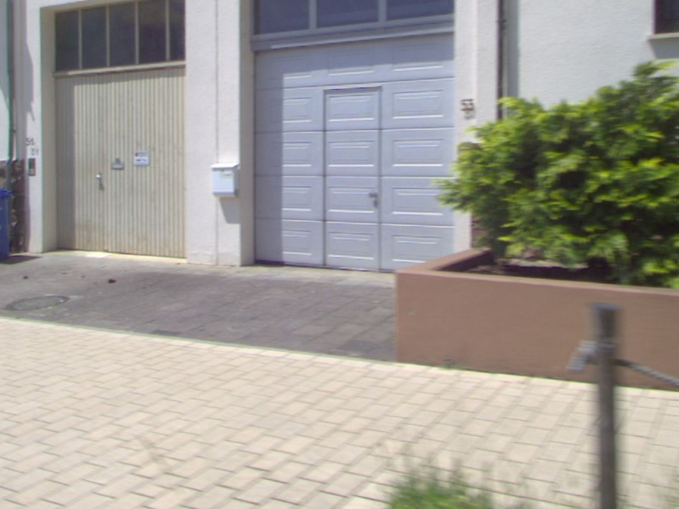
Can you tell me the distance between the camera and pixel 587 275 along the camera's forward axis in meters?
6.11

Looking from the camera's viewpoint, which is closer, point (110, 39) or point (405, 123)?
point (405, 123)

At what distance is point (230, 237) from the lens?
10.0 meters

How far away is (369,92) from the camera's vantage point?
914 cm

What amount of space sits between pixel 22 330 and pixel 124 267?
332cm

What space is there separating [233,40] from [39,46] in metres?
3.86

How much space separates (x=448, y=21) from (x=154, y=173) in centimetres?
485

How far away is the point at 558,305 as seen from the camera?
5.06m

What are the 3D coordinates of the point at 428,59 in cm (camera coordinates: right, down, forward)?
(105, -220, 870)

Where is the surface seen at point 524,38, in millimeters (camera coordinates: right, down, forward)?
(1954, -2192, 7854)

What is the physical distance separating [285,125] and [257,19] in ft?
4.67

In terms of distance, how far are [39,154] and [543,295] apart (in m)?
9.18

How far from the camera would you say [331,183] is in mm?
9508

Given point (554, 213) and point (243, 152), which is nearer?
point (554, 213)

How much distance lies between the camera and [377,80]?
9.05m

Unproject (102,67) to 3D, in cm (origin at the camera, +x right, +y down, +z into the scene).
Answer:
(-422, -322, 1312)

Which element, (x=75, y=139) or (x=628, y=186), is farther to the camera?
(x=75, y=139)

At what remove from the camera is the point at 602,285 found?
5.72 metres

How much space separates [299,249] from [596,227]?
506 centimetres

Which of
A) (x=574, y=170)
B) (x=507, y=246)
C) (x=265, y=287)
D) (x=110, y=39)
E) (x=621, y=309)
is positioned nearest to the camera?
(x=621, y=309)

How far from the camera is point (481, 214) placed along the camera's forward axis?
6.02 metres

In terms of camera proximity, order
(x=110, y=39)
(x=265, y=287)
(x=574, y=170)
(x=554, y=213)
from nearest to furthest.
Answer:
(x=574, y=170) < (x=554, y=213) < (x=265, y=287) < (x=110, y=39)

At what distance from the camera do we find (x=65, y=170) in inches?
467
